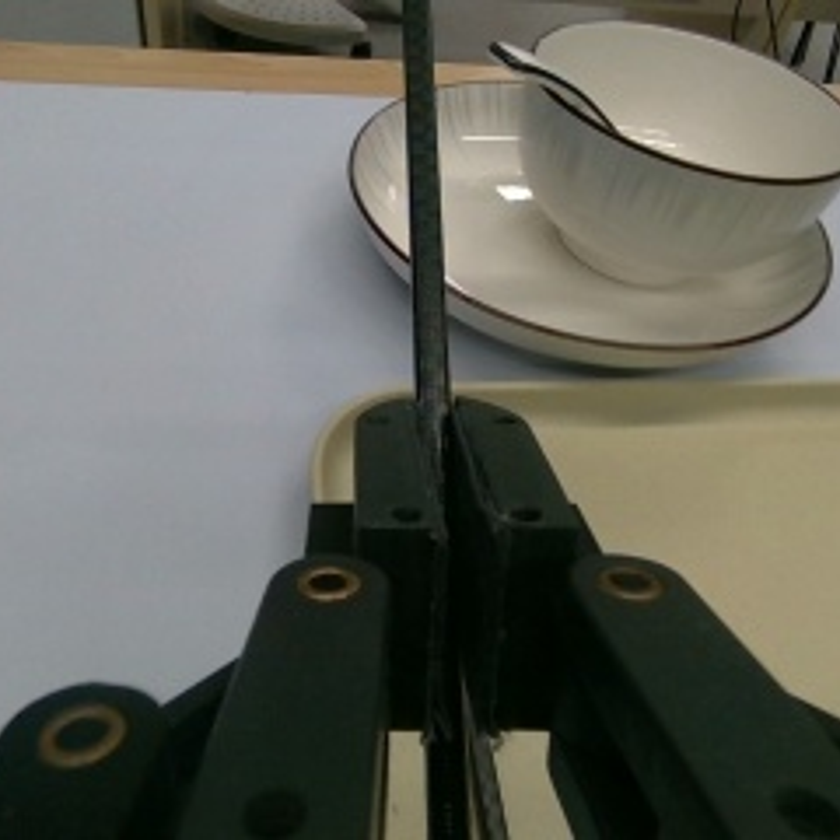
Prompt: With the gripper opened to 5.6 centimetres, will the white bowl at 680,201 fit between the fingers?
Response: No.

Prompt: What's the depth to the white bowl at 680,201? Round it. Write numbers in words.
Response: Twenty-three centimetres.

